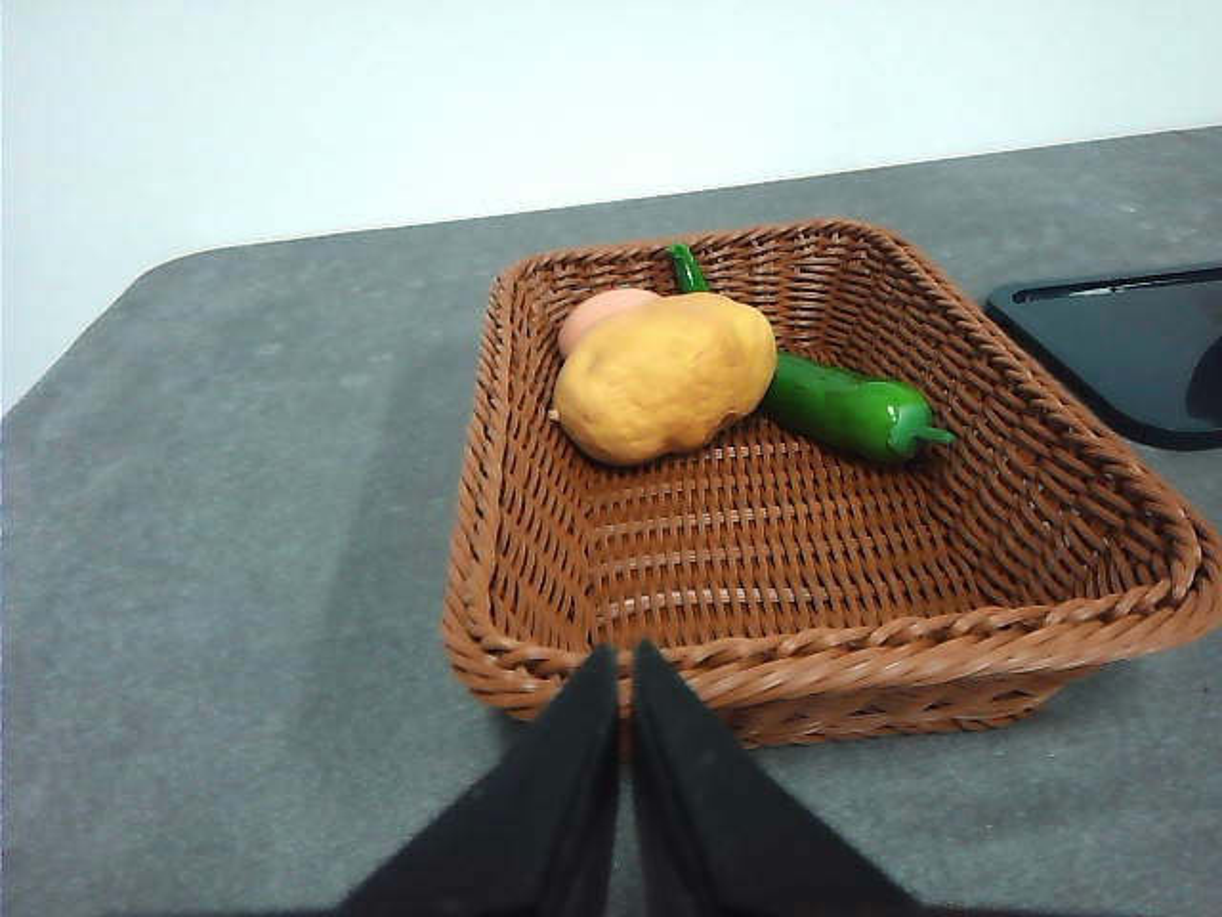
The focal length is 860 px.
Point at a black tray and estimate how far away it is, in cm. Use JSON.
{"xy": [1131, 342], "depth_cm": 43.0}
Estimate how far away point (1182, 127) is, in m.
0.747
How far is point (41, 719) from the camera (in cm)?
28.2
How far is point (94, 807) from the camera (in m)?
0.251
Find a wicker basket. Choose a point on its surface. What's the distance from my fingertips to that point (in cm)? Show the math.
Where the fingertips would meet: at (632, 667), depth ~ 12.3 cm
Wicker basket: at (833, 597), depth ~ 28.9 cm
Ahead = object depth - fingertip depth = 28.9 - 12.3 = 16.6 cm
Right of the fingertips ~ 6.8 cm
Down from the fingertips ~ 1.6 cm
Distance = sqrt(ahead**2 + right**2 + down**2) = sqrt(16.6**2 + 6.8**2 + 1.6**2) = 18.0 cm
